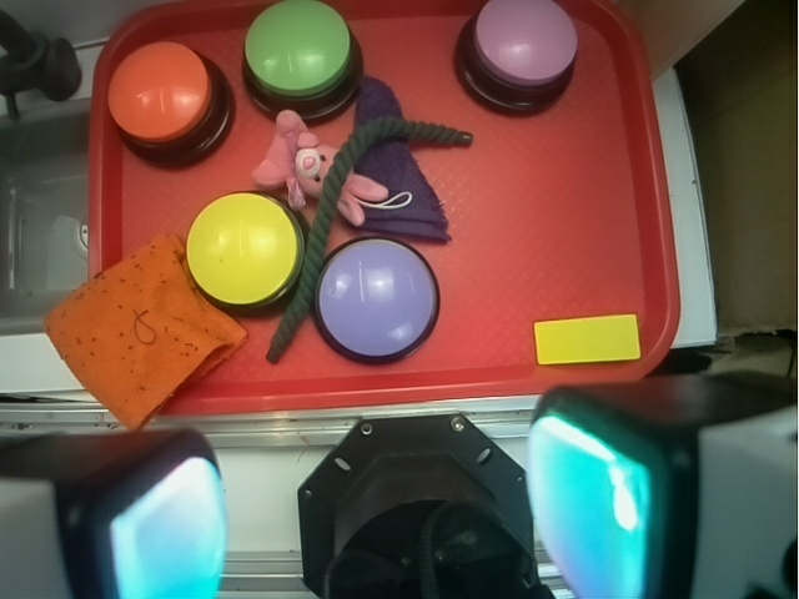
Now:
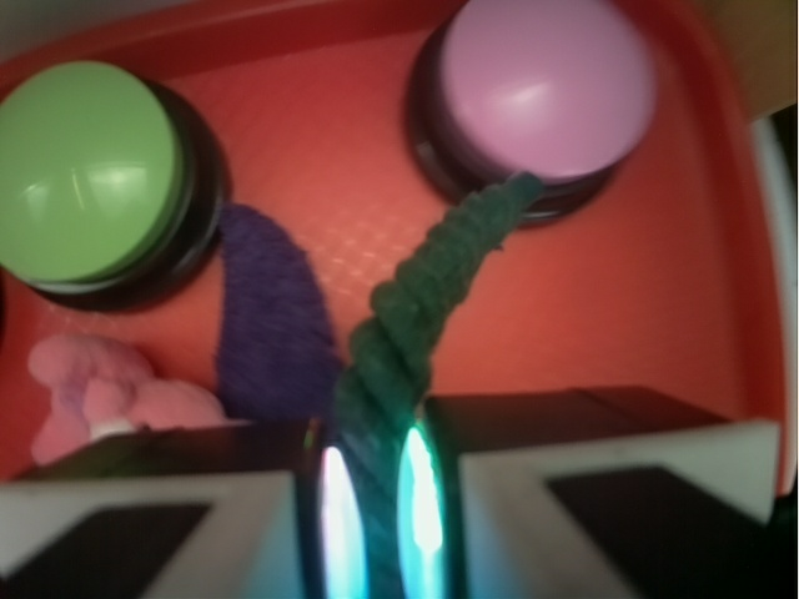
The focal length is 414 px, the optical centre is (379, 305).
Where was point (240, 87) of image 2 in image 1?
[377, 28]
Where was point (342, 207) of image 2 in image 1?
[418, 92]
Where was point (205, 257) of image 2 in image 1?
[345, 105]
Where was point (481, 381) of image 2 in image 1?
[477, 190]
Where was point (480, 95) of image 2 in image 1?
[492, 39]
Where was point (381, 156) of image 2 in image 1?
[442, 71]
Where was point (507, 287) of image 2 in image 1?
[498, 146]
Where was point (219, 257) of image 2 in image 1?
[353, 105]
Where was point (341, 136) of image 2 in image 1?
[423, 58]
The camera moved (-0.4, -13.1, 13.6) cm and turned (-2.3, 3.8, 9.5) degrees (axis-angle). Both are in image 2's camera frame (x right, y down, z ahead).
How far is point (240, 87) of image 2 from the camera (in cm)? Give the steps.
Match in image 1: (377, 28)
Lens distortion: too large to triangulate
Estimated depth ≈ 15.0 cm
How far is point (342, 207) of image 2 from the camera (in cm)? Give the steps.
Match in image 1: (418, 92)
Lens distortion: small
With the camera's turn undone = (418, 92) rotated by (2.3, -3.8, -9.5) degrees = (353, 70)
Disparity in y = 70 - 207 = -137 px
Pixels from centre = 70 - 305 = -235 px
Depth = (focal length × move down - pixels from centre × move ahead) / disparity = (414 × (-13.1) - (-235) × 13.6) / (-137) = (-5423.4 - (-3196)) / (-137) = -2227.4 / (-137) = 16.3 cm
